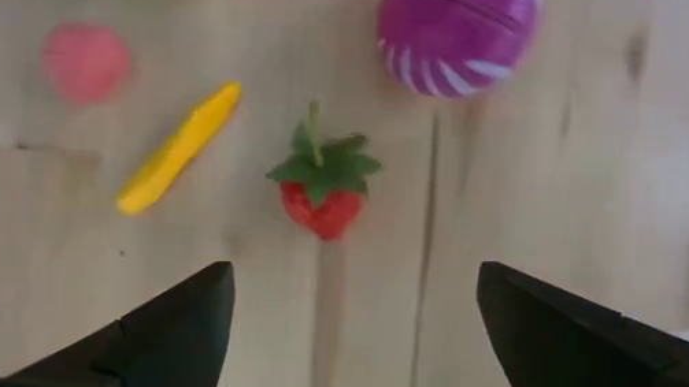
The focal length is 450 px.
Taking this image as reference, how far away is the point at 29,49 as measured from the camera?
0.550 feet

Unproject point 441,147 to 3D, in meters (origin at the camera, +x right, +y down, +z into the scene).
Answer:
(0.040, -0.019, 0.187)

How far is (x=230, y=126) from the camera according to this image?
177 mm

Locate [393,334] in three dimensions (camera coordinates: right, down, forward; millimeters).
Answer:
(21, 61, 190)

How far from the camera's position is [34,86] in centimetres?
16.9

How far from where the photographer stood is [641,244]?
199 mm

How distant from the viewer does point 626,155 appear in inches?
7.69

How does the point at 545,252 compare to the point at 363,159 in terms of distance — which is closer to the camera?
the point at 363,159

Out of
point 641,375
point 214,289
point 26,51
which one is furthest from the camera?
point 26,51

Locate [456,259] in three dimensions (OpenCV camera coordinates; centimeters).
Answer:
(4.8, 2.8, 19.1)

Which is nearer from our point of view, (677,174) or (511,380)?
(511,380)

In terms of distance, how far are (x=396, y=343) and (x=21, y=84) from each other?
18.4 cm

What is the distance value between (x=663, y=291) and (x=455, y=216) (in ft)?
0.337

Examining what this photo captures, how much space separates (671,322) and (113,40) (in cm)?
26.4

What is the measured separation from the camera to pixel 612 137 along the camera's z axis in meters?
0.194

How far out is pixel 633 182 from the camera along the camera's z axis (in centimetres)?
19.6

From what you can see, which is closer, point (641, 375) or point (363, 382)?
point (641, 375)

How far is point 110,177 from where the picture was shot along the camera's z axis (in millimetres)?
174

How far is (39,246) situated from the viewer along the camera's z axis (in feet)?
0.567

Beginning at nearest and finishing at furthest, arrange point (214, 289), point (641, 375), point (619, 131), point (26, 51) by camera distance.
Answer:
point (641, 375) → point (214, 289) → point (26, 51) → point (619, 131)

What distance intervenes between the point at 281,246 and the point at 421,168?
0.066 metres

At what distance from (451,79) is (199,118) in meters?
0.094
